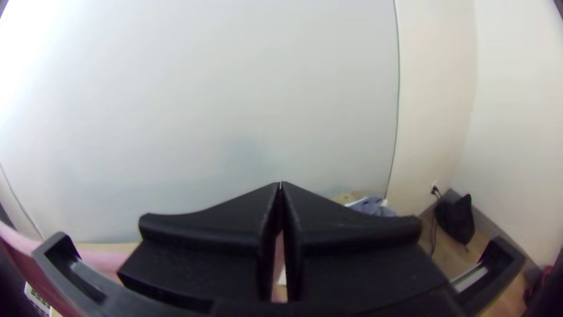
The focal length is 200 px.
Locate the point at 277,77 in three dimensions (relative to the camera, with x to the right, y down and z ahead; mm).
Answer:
(-12, -138, 472)

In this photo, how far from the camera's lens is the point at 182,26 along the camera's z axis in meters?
0.349

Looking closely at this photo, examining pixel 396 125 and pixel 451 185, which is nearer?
pixel 396 125

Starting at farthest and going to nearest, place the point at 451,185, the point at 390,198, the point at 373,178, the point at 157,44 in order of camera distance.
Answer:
1. the point at 451,185
2. the point at 390,198
3. the point at 373,178
4. the point at 157,44

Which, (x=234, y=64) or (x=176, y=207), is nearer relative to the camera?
(x=234, y=64)

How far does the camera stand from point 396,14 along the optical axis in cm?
50.4

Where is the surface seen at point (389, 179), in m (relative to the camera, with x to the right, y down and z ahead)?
(0.477, 0.198, 0.788)

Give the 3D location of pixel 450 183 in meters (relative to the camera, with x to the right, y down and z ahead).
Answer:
(1.389, 0.402, 1.188)

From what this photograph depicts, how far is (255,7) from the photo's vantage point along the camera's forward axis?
38.3 centimetres

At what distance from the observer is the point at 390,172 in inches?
30.28

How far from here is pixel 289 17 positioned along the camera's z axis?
41.8 cm

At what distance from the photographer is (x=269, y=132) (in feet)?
1.708

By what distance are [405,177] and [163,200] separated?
1004 mm

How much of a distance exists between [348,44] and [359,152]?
36.0cm

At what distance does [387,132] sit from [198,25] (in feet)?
2.257

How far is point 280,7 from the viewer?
0.401 metres

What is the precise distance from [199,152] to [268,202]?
1.499ft

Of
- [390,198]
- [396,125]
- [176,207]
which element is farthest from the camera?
[390,198]

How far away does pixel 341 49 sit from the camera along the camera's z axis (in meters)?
0.496

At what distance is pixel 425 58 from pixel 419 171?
0.581 meters

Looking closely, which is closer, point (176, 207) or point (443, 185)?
point (176, 207)

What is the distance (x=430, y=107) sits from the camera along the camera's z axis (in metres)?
0.710

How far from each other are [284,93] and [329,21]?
0.229 meters
